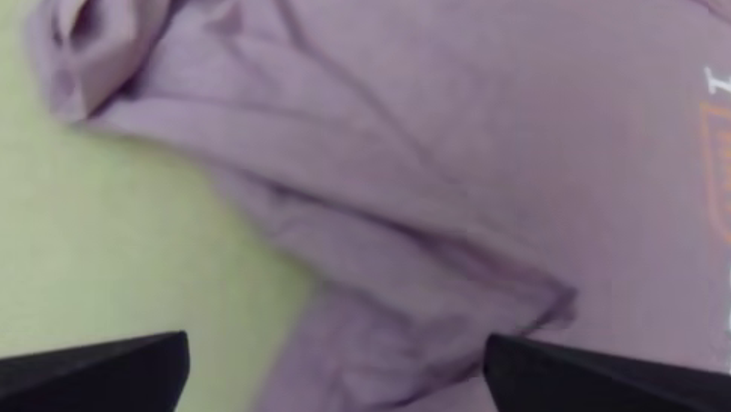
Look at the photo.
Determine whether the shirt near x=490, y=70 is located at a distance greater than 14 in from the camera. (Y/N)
N
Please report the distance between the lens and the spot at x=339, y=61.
8.8 in
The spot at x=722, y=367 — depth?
8.8 in
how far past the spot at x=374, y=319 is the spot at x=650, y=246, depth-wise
1.2 in
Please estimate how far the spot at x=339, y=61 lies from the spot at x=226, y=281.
4.2 in
